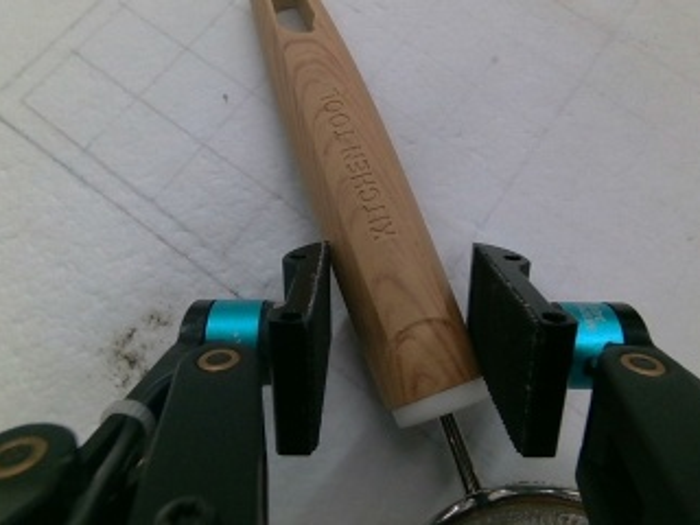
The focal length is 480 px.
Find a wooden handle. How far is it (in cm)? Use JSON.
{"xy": [399, 300], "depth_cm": 8.7}
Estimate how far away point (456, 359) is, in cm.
8.6
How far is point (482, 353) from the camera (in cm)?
8.9
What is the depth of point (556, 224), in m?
0.123
